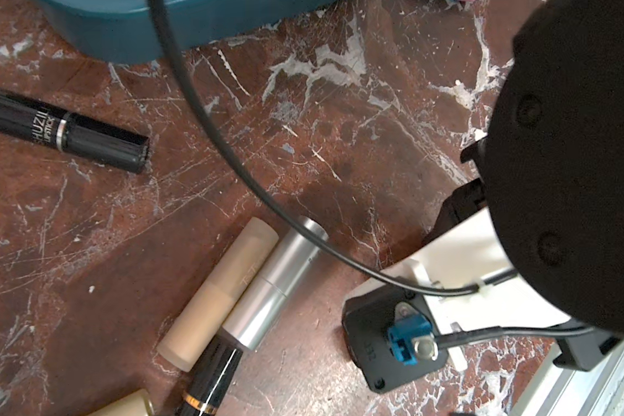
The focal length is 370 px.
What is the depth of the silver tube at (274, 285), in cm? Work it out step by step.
Actual size ≈ 6.5 cm
Edge pixels: (235, 342), (306, 239)
Apparent size = √((306 - 235)² + (342 - 239)²) = 125 px
Depth = focal length · actual size / apparent size = 370 · 6.5 / 125 = 19.2 cm
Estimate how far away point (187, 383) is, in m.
0.203
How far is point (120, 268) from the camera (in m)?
0.201
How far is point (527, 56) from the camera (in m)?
0.074
